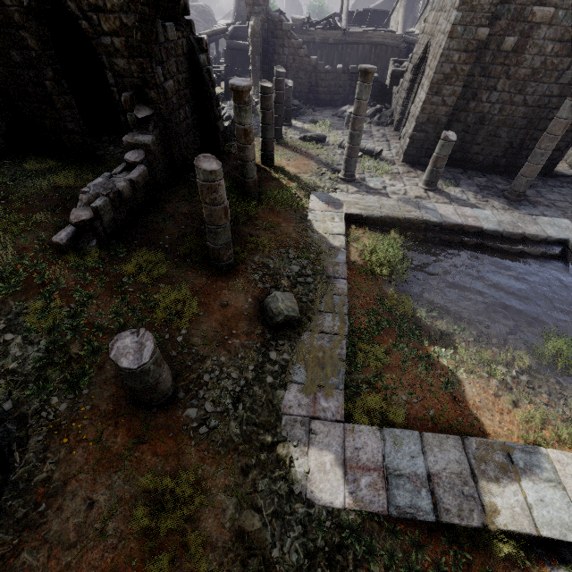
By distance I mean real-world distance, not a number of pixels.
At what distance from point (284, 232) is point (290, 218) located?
3.07 ft

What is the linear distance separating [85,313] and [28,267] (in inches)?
62.4

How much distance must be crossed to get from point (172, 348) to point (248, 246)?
367 cm

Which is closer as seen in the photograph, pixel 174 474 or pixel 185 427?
pixel 174 474

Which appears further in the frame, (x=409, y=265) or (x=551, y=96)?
(x=551, y=96)

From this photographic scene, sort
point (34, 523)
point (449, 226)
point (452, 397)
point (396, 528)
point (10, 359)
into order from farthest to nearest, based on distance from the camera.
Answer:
point (449, 226)
point (452, 397)
point (10, 359)
point (396, 528)
point (34, 523)

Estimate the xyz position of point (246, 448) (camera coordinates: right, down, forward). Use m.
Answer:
(-0.65, 2.67, 4.70)

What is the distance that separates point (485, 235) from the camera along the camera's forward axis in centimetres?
994

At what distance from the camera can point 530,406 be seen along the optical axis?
5.84 metres

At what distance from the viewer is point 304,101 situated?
2122 centimetres

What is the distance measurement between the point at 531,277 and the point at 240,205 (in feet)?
30.2

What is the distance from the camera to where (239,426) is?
193 inches

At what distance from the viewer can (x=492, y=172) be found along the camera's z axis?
13.9m

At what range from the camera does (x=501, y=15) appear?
10.2m

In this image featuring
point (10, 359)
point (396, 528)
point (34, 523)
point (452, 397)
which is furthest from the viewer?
point (452, 397)

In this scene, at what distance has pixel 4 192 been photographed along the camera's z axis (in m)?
7.13

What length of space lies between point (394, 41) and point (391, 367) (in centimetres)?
2794

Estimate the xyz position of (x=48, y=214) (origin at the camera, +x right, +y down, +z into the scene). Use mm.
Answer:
(-5600, -1698, 6750)

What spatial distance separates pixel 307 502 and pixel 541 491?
361 centimetres

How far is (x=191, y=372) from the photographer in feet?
17.5

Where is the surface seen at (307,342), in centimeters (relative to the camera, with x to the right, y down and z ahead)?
(48, 124, 626)

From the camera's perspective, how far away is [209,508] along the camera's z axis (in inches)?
161

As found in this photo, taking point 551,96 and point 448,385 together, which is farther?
point 551,96
